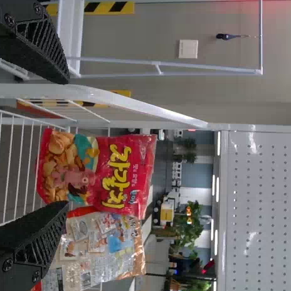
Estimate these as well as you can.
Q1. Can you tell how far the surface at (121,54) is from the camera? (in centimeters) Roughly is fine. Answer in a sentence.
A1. From the viewpoint of this photo, the surface at (121,54) is 165 centimeters away.

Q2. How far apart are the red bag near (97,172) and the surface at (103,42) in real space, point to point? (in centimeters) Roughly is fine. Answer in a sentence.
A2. The Euclidean distance from the red bag near (97,172) to the surface at (103,42) measures 146 centimeters.

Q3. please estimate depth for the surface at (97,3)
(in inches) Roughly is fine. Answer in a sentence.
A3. From where the picture was taken, the surface at (97,3) is about 67 inches away.

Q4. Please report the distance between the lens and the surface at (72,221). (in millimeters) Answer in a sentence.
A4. The camera is separated from the surface at (72,221) by 484 millimeters.

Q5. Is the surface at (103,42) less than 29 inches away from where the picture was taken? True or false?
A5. False

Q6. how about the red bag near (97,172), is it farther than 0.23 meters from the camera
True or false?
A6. True

